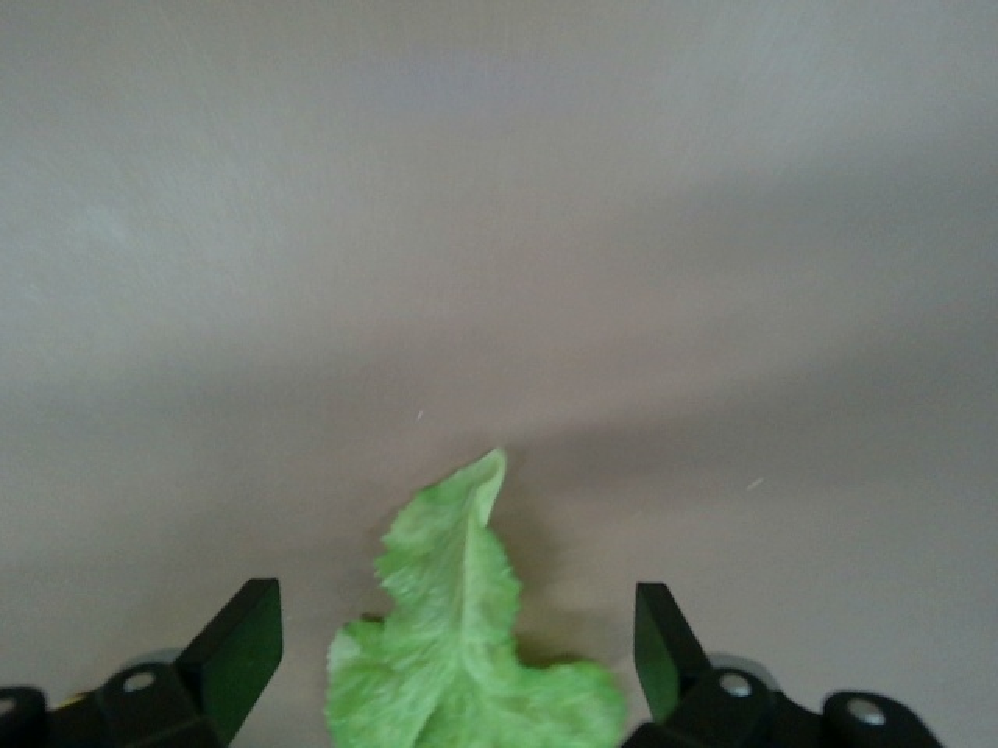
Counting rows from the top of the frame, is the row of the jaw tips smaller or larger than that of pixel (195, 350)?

larger

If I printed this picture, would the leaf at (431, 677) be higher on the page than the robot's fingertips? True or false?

false

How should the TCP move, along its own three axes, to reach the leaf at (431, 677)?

left by 1.7 centimetres; down by 7.0 centimetres; forward by 7.1 centimetres

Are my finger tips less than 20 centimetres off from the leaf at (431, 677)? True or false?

true

